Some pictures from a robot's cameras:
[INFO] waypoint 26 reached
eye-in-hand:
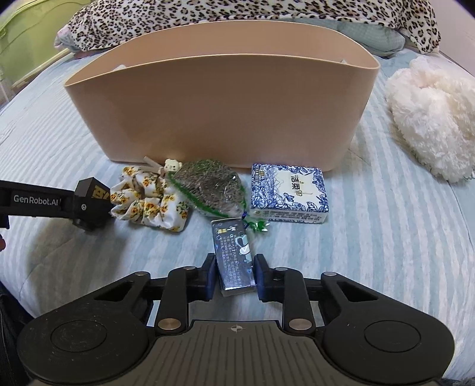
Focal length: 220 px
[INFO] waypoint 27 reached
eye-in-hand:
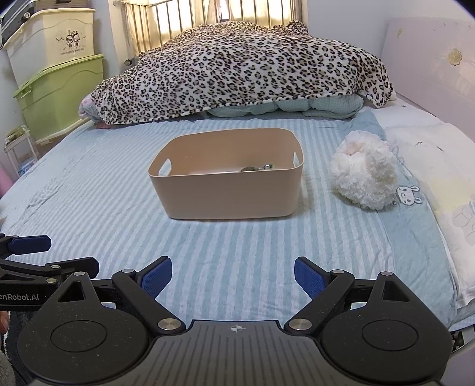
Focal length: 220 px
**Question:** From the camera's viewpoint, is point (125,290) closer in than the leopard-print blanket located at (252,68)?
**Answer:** Yes.

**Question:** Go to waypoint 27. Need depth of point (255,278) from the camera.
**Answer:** 34.2 centimetres.

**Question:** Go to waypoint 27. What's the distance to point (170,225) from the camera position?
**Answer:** 43.9 centimetres.

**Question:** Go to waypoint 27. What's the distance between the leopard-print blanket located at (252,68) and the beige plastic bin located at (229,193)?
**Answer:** 63.8 centimetres.

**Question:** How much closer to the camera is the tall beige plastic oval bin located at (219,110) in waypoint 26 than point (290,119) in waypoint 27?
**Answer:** 67.6 centimetres.

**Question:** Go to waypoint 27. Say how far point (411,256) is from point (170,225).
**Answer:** 48.9 centimetres.

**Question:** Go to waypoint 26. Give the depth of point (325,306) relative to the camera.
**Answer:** 8.0 centimetres.

